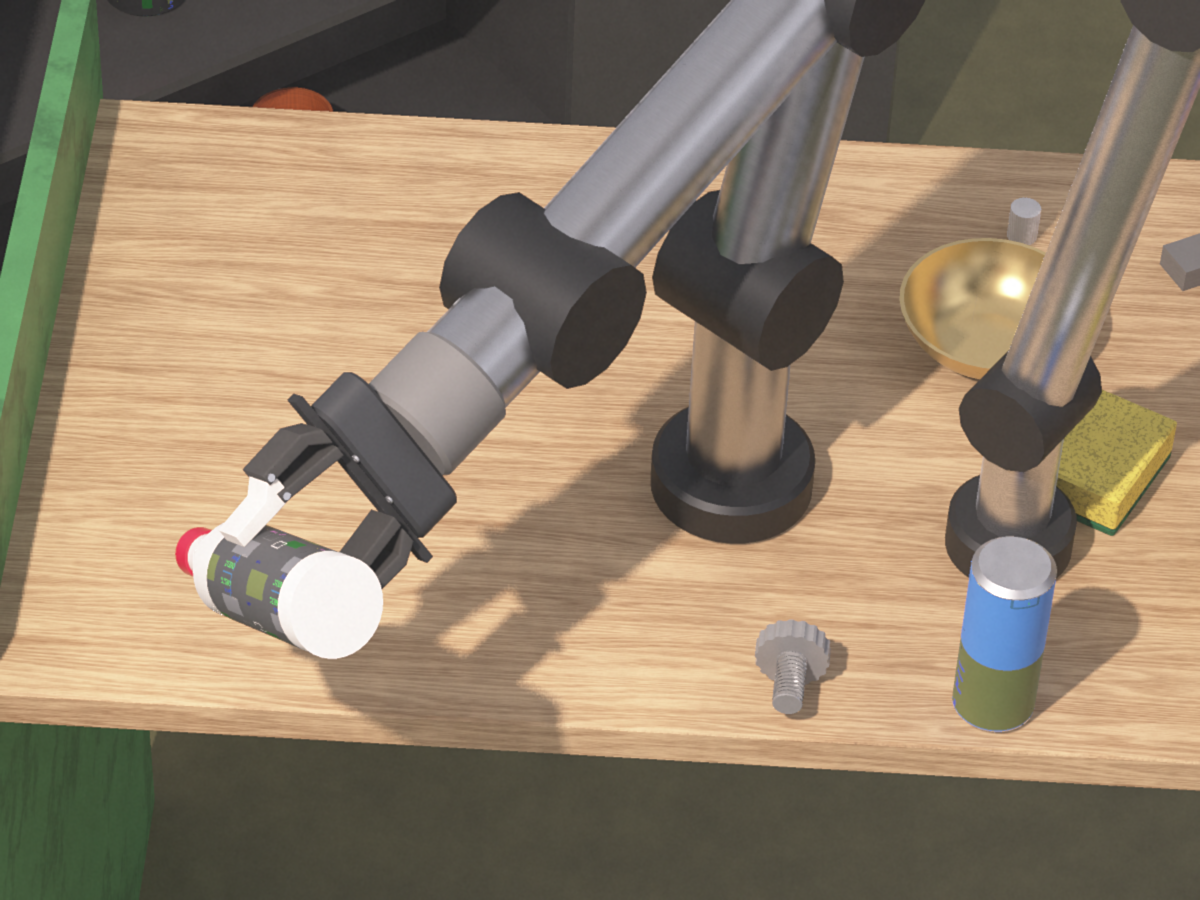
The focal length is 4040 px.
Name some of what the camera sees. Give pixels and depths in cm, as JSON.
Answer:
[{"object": "bowl", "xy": [969, 300], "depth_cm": 284.6}, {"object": "can", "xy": [1003, 633], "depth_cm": 250.5}]

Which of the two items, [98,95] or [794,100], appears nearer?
[794,100]

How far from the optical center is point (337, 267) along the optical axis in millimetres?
2859

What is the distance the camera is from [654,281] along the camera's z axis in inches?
101.64

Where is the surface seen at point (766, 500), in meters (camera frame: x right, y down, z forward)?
(0.110, 0.033, 2.665)

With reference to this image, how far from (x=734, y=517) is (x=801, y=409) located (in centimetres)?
14.3

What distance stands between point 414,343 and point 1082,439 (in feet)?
1.86

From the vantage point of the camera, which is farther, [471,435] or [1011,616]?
[1011,616]

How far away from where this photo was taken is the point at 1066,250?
8.050 feet

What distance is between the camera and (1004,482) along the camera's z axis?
2.61 meters

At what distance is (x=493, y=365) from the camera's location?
2342 mm

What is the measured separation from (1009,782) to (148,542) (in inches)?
46.81

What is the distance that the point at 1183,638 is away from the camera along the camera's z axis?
2639 mm

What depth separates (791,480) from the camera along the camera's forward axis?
2678mm

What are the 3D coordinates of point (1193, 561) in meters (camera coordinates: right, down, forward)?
(0.395, 0.074, 2.687)

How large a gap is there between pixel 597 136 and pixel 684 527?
15.85 inches

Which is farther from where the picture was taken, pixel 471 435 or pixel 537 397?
pixel 537 397

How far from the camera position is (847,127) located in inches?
160.62
